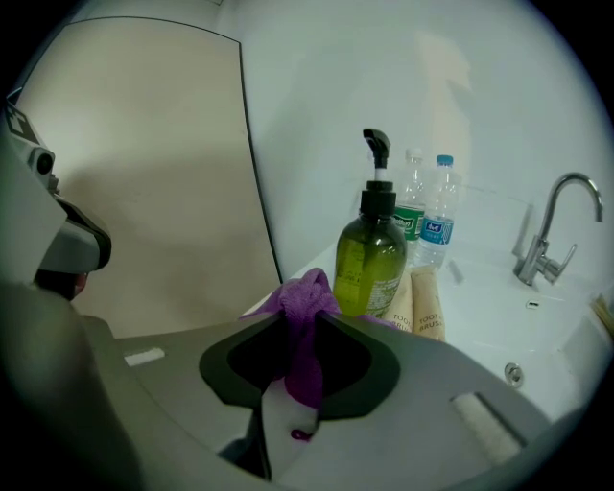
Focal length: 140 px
<question>I'd like to know which is nearer the camera: point x=311, y=223 or the purple cloth at x=307, y=289.</question>
<answer>The purple cloth at x=307, y=289.</answer>
<question>I'd like to know which is nearer the camera: point x=276, y=240 or point x=301, y=149.</question>
<answer>Point x=301, y=149.</answer>
<question>I'd like to know which is nearer the camera: point x=398, y=211 or point x=221, y=137.</question>
<answer>Point x=398, y=211.</answer>
<question>I'd like the distance from the camera to point x=200, y=321. Report lengths in centimetres. Roughly is fine. Spell it out.</question>
<answer>Thirty-eight centimetres.</answer>
<question>How far from the camera would you say point x=247, y=226 is, in centimetres? Roughly is fine. Spell it out.</question>
<answer>Fifty-one centimetres.</answer>
